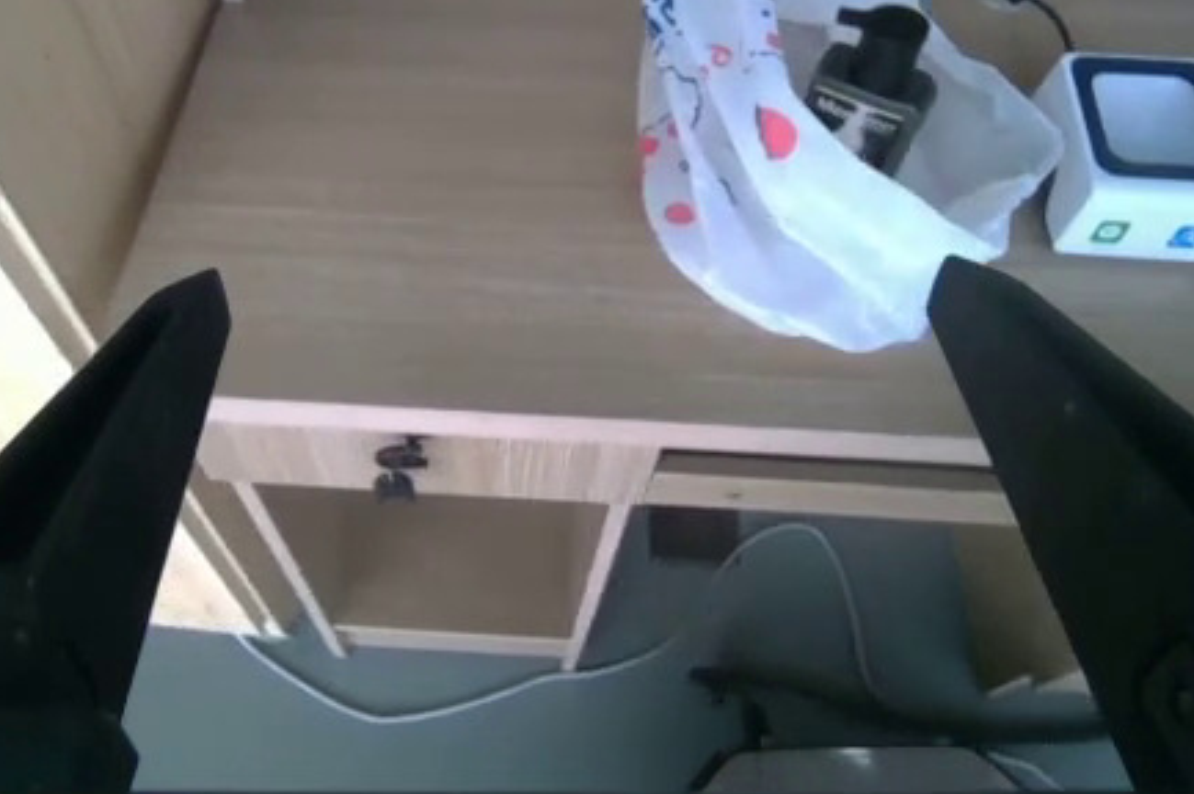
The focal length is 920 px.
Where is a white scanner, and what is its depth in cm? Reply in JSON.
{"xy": [1154, 150], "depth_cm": 49.6}
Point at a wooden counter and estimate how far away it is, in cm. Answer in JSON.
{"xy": [381, 208], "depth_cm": 53.7}
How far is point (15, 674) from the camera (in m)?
0.077
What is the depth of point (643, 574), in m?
1.106
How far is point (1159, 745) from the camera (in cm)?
8.6
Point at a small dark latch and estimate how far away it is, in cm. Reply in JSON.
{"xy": [403, 470], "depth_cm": 55.1}
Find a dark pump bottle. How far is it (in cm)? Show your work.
Pixel: (878, 75)
Edge pixels: (819, 57), (931, 104)
Size in the image = √((931 − 819)² + (104 − 57)²) = 121 px
Real size ≈ 6.0 cm
Depth = focal length × real size ÷ size in the image = 920 × 6.0 ÷ 121 = 45.6 cm
